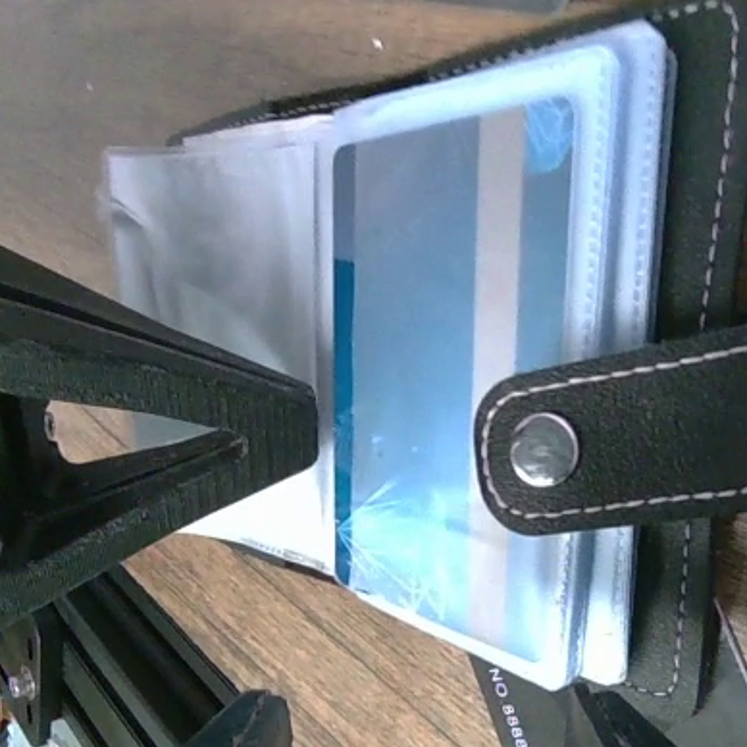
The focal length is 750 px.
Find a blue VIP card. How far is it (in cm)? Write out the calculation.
Pixel: (451, 212)
Edges: (465, 118), (465, 638)
Span in pixels = 638 − 118 = 520 px
Physical span ≈ 8.6 cm
Depth = focal length × physical span / span in pixels = 750 × 8.6 / 520 = 12.4 cm
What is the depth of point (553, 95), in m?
0.107
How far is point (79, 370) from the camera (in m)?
0.127
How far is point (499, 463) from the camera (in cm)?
10.1
